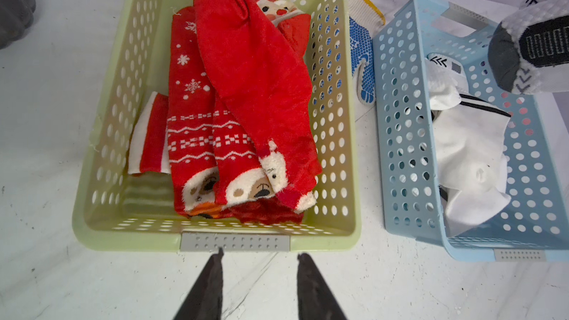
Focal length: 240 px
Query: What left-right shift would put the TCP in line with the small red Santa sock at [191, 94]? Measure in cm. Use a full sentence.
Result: The left/right displacement of the small red Santa sock at [191, 94] relative to the tool tip is 7.0 centimetres to the left.
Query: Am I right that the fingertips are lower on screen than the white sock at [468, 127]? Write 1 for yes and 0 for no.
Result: 1.
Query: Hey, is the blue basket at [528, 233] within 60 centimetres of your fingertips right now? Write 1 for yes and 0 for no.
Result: 1
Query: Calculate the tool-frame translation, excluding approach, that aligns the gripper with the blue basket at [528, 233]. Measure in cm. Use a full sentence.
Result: It's 34.9 centimetres to the right and 16.8 centimetres down in the gripper's frame.
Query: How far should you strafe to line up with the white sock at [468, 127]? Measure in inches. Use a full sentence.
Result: The sideways correction needed to align the end effector with the white sock at [468, 127] is 9.9 inches to the right.
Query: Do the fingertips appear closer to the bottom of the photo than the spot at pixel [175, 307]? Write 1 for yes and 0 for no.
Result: 0.
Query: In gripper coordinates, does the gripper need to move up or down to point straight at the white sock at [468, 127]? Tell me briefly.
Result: The gripper should go down.
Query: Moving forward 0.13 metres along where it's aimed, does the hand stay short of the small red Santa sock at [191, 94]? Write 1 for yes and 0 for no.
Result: 1
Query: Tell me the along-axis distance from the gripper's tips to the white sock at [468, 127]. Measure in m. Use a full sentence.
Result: In the gripper's forward direction, the gap from the tips to the white sock at [468, 127] measures 0.204 metres.
